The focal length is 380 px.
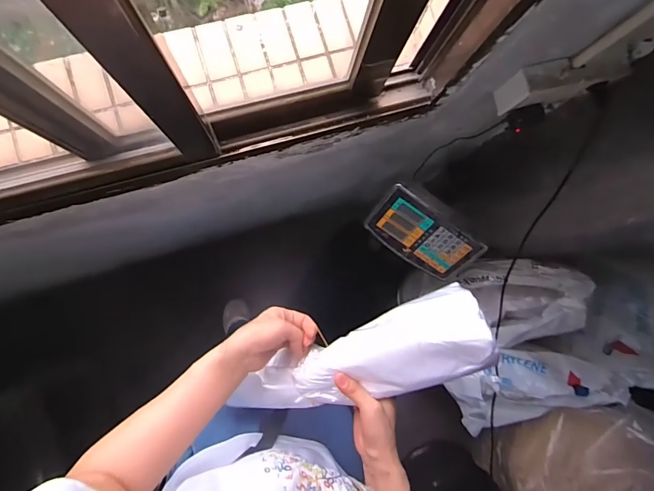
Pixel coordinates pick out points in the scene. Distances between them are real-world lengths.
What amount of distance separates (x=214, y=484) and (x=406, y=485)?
267 millimetres

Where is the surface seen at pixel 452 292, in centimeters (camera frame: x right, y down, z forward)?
(15.7, 5.8, 47.4)

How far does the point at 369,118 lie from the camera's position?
2.019ft

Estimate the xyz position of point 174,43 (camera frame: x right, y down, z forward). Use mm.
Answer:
(-239, -316, 592)

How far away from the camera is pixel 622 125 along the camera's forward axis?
2.111ft

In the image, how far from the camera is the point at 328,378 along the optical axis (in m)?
0.484

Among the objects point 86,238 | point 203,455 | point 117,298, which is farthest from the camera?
point 117,298

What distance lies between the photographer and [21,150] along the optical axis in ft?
1.894

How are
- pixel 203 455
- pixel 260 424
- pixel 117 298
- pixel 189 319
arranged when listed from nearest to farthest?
1. pixel 203 455
2. pixel 260 424
3. pixel 117 298
4. pixel 189 319

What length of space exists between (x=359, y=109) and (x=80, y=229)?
0.683m

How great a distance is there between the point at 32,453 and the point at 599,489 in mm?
1329

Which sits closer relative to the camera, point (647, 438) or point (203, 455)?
point (203, 455)

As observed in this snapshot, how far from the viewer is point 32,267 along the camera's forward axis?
2.578 ft

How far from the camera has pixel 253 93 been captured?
0.611 metres

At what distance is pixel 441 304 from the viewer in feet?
1.536

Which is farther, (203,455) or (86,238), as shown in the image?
(86,238)

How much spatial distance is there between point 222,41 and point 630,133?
694 millimetres

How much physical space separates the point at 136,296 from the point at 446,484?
1.379m

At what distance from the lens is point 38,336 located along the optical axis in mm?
829

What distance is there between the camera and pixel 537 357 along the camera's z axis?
974mm

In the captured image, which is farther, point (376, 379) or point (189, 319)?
point (189, 319)

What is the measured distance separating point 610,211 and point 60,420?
1260 millimetres

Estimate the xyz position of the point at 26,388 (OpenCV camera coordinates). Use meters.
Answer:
(-0.649, 0.308, 0.819)
